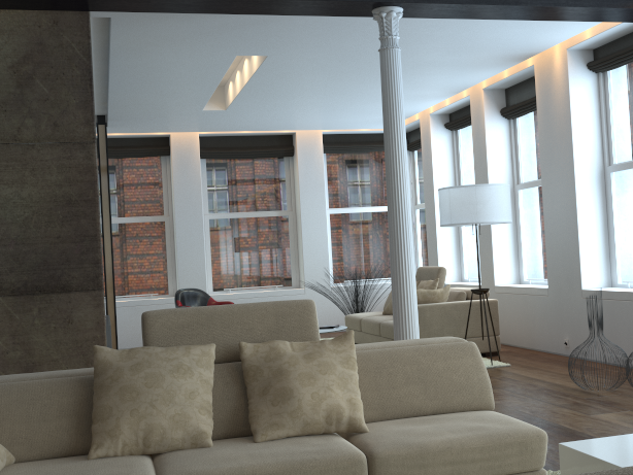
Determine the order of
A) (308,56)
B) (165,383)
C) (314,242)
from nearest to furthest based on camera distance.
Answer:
(165,383), (308,56), (314,242)

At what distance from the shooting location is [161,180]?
13.5 meters

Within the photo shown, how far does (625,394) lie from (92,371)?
4.13 metres

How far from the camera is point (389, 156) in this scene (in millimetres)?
6523

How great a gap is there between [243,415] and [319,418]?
1.13 feet

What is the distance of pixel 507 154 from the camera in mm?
10702

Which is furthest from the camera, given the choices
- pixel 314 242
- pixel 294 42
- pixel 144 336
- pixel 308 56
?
pixel 314 242

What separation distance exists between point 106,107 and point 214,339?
7525 millimetres

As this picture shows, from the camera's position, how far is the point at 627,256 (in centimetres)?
840

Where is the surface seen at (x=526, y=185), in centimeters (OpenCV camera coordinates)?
(242, -59, 1039)

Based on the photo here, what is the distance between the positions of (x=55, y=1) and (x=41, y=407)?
126 inches

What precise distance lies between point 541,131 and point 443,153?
3.28 m

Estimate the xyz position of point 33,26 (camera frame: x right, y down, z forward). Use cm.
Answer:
(-189, -142, 628)

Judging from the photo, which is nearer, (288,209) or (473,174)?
(473,174)

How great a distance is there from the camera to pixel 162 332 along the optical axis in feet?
13.4

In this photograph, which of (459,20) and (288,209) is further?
(288,209)

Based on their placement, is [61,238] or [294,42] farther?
[294,42]

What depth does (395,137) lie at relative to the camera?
256 inches

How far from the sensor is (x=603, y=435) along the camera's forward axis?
206 inches

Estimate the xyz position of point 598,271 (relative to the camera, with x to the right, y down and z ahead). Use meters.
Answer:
(2.72, 0.33, 8.66)

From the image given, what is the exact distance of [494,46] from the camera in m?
8.41

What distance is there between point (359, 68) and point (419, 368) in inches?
214

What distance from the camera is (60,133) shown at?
629 centimetres
